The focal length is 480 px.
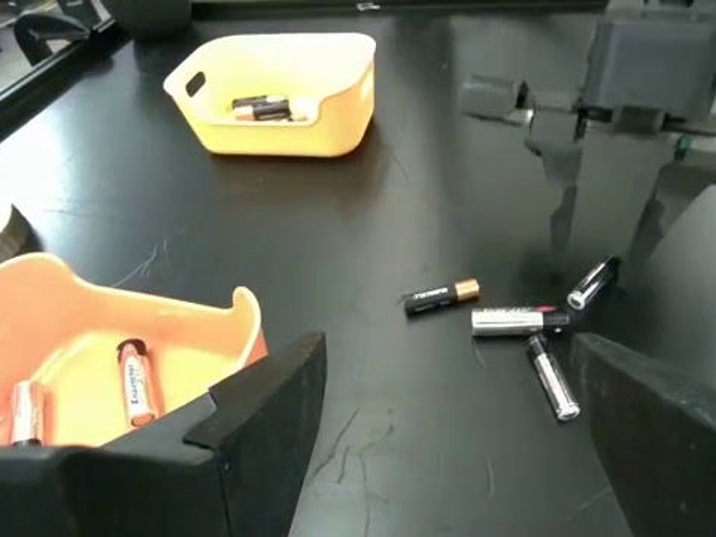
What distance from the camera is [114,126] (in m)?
0.506

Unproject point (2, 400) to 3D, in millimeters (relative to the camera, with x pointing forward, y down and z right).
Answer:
(267, 69, -184)

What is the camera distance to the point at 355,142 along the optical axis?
407mm

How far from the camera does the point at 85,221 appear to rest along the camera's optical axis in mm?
392

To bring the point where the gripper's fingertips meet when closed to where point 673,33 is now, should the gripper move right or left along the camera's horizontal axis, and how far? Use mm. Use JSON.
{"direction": "right", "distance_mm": 100}

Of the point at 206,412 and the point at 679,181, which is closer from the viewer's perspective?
the point at 206,412

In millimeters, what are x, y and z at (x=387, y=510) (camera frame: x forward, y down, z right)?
(207, 106, 13)

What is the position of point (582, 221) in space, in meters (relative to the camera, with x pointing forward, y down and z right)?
(0.317, -0.032, 0.154)

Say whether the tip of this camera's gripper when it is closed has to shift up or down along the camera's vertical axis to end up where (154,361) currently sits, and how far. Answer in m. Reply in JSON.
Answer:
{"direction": "down", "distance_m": 0.031}

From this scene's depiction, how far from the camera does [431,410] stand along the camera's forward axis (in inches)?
9.33

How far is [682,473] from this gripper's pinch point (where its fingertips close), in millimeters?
52

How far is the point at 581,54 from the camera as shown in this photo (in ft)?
1.646

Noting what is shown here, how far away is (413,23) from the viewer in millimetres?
620

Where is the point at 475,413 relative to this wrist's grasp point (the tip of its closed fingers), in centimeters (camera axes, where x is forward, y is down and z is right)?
(12.4, 5.1, 3.7)

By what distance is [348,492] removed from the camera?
21.5cm

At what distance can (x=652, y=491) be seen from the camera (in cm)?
7.1

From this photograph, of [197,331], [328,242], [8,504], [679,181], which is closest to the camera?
[8,504]

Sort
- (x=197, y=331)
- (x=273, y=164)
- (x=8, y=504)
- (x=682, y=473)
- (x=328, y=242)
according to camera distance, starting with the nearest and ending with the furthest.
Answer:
(x=8, y=504), (x=682, y=473), (x=197, y=331), (x=328, y=242), (x=273, y=164)

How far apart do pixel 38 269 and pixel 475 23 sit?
55.0cm

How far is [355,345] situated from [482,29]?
0.484 m

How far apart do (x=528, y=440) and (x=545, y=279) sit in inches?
4.19

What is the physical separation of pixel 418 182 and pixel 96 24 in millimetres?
561

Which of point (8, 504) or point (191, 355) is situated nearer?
point (8, 504)

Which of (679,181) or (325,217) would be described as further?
(325,217)

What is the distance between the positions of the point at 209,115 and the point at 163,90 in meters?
0.148

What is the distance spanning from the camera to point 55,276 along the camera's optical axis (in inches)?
10.81

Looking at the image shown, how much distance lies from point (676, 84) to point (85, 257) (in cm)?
37.2
